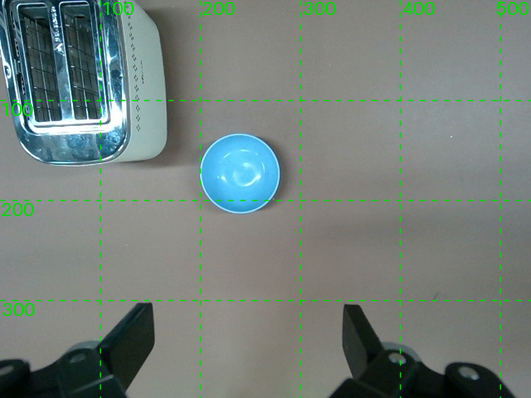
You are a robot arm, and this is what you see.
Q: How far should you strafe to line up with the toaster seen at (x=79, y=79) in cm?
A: left: 23.8
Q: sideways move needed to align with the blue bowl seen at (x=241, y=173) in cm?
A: left: 3.9
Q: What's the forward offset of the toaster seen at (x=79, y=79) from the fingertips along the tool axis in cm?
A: 27.3
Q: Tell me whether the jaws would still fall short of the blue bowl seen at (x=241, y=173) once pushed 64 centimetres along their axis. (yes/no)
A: No.
